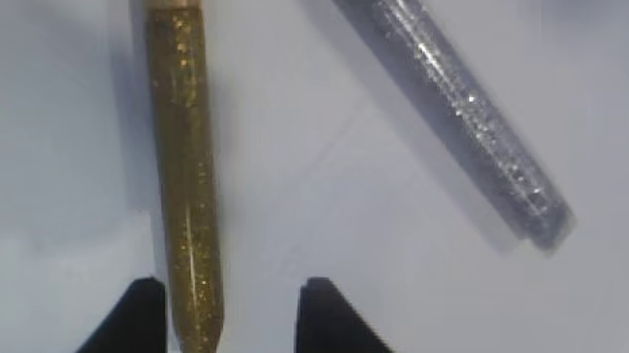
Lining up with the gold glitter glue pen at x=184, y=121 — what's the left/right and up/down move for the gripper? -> left: 12 millimetres, up: 22 millimetres
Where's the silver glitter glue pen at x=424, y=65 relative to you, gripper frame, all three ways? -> right: 49 millimetres, up: 32 millimetres, forward: 67 millimetres
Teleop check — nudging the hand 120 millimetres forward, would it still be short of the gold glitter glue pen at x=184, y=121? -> no
